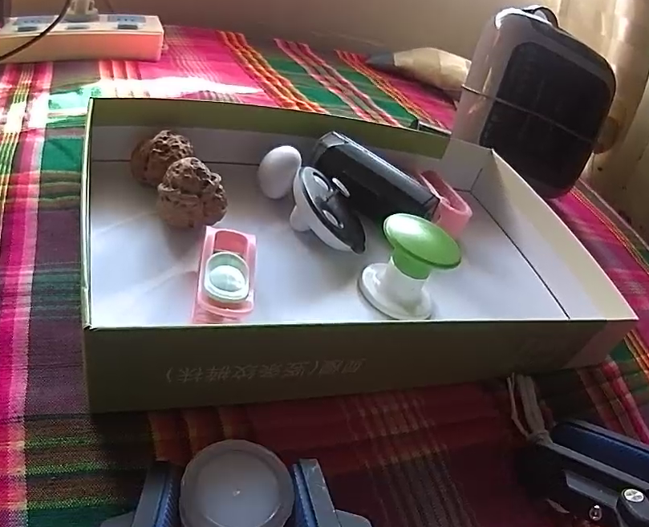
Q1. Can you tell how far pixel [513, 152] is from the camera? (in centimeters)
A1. Roughly 34.9 cm from the viewpoint.

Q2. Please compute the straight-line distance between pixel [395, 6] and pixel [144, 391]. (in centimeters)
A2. Straight line: 62.9 cm.

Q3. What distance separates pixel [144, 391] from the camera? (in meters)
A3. I'd say 0.122 m.

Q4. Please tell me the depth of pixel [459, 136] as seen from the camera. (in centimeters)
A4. Roughly 35.6 cm from the viewpoint.

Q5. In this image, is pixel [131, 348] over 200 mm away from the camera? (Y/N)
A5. N.

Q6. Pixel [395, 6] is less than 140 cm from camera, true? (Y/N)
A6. Y.

